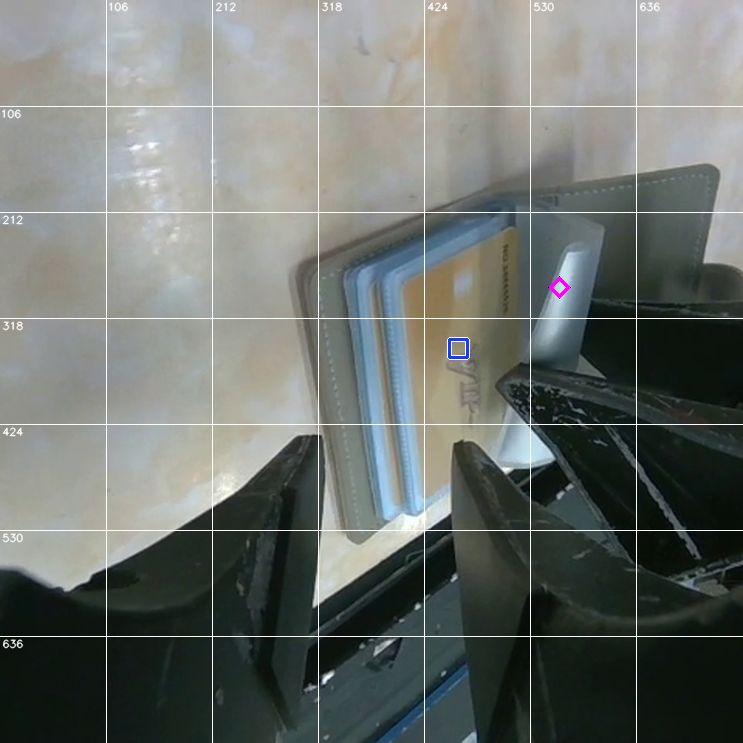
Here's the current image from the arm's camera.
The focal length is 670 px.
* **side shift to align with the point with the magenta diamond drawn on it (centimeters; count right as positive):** 5
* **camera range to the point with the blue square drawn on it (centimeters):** 22
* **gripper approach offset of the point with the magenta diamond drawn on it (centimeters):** 7
